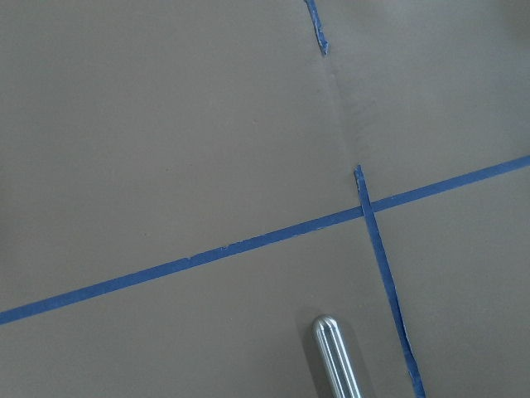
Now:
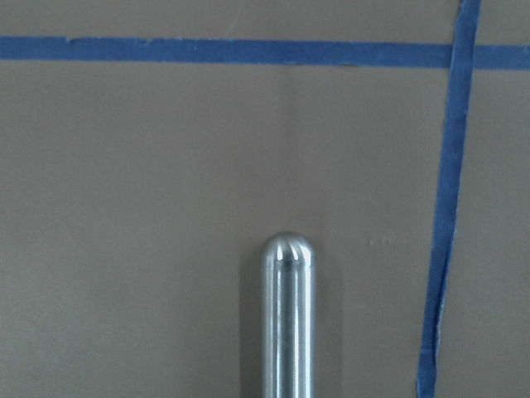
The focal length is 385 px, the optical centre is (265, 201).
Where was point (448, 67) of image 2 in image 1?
[363, 215]
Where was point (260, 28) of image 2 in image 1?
[276, 225]
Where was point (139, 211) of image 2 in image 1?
[243, 330]
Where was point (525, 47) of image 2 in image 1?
[391, 197]
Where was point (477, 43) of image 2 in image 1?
[371, 201]
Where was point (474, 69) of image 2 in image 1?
[374, 212]
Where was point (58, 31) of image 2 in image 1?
[182, 255]
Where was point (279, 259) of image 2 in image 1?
[322, 329]
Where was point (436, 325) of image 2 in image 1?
[406, 336]
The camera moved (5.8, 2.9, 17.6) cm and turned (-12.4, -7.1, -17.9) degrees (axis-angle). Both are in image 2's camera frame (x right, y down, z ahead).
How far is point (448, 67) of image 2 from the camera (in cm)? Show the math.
In image 1: (363, 215)
Lens distortion: small
Corrected for the turn = (363, 215) rotated by (12.4, 7.1, 17.9) degrees = (420, 170)
Parallax in y = 170 − 67 = 103 px
Pixels from centre = 170 − 201 = -31 px
Depth = (focal length × move down − pixels from centre × move ahead) ÷ parallax = (385 × 2.9 − (-31) × 17.6) ÷ 103 = (1116.5 − (-545.6)) ÷ 103 = 1662.1 ÷ 103 = 16.1 cm
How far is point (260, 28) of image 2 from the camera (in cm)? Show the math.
In image 1: (276, 225)
Lens distortion: small
Corrected for the turn = (276, 225) rotated by (12.4, 7.1, 17.9) degrees = (329, 152)
Parallax in y = 152 − 28 = 124 px
Pixels from centre = 152 − 201 = -49 px
Depth = (focal length × move down − pixels from centre × move ahead) ÷ parallax = (385 × 2.9 − (-49) × 17.6) ÷ 124 = (1116.5 − (-862.4)) ÷ 124 = 1978.9 ÷ 124 = 16.0 cm
